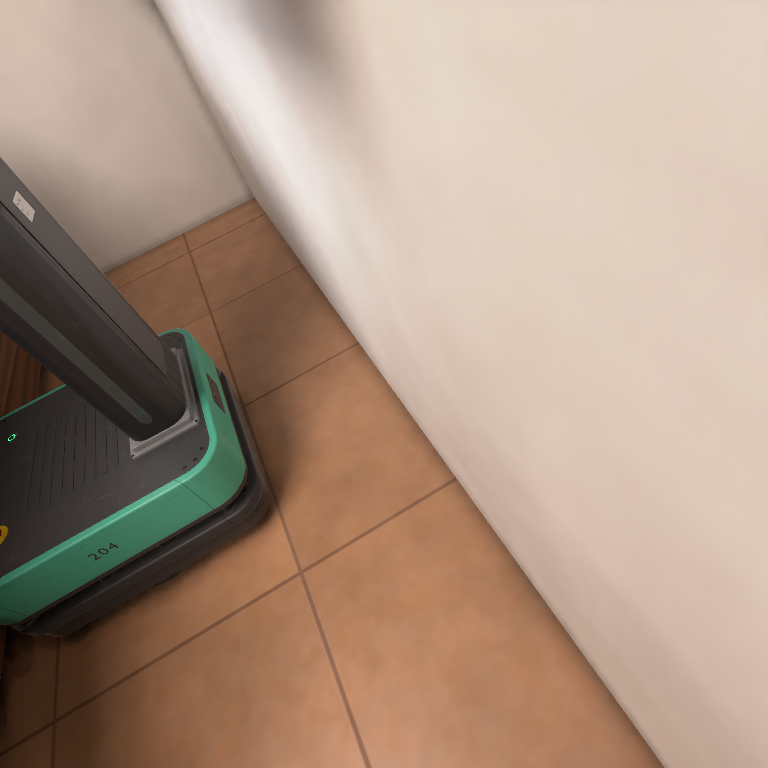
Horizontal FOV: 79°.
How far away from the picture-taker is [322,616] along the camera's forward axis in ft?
2.711

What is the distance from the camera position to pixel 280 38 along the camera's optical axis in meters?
0.469

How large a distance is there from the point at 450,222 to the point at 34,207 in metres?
0.680

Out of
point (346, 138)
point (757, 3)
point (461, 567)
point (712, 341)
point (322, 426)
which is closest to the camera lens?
point (757, 3)

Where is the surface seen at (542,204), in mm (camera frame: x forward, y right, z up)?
(222, 75, 85)

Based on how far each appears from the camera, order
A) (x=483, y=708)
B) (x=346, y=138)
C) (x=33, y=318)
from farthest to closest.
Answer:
(x=483, y=708), (x=33, y=318), (x=346, y=138)

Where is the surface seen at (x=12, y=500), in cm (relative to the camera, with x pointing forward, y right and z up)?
(86.2, -68.6, -21.5)

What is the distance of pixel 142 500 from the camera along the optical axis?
77.6 cm

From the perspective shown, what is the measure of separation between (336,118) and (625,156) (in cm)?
34.7

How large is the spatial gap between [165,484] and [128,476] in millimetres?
89

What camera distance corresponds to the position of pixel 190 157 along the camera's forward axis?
1.881 metres

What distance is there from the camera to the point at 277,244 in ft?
5.721

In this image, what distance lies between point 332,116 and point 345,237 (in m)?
0.248

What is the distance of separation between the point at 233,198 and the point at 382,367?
1.398 meters

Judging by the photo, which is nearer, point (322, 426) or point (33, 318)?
point (33, 318)

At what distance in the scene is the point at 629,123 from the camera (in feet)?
0.513

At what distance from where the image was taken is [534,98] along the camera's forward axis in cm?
19.1

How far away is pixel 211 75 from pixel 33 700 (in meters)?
1.416

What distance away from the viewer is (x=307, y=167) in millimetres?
679

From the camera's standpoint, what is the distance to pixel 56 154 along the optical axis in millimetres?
1695

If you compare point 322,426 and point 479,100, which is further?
point 322,426

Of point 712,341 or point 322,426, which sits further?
point 322,426

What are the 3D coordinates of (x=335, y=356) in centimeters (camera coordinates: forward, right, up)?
(125.6, -13.0, 7.4)
